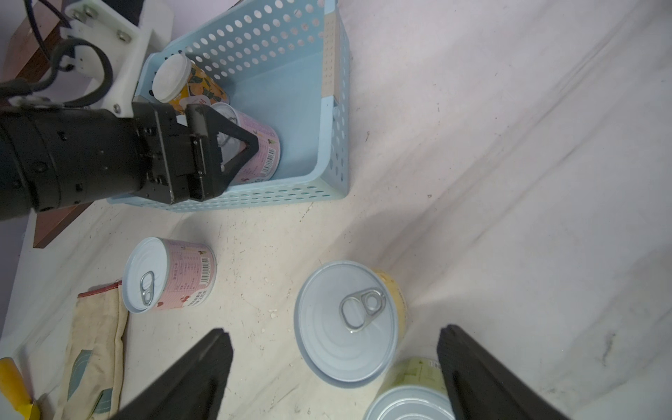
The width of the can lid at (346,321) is 7.4 cm.
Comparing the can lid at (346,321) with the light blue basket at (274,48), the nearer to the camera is the can lid.
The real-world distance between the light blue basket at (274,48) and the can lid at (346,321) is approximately 31.9 cm.
